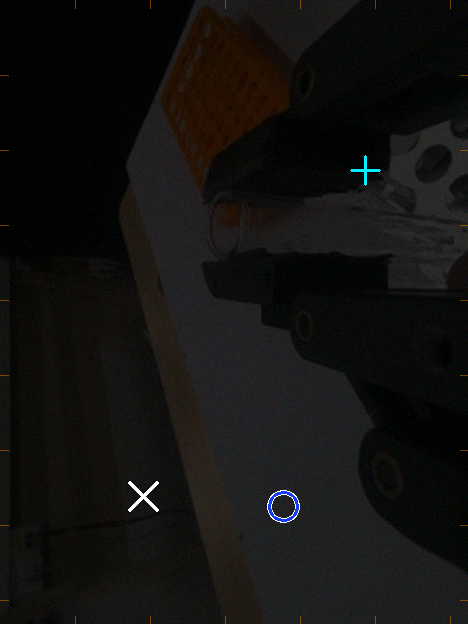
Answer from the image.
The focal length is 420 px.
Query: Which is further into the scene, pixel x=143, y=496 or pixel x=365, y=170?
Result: Pixel x=143, y=496.
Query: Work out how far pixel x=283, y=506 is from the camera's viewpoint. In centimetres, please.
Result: 36.3 centimetres.
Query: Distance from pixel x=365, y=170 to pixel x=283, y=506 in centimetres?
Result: 33.8 centimetres.
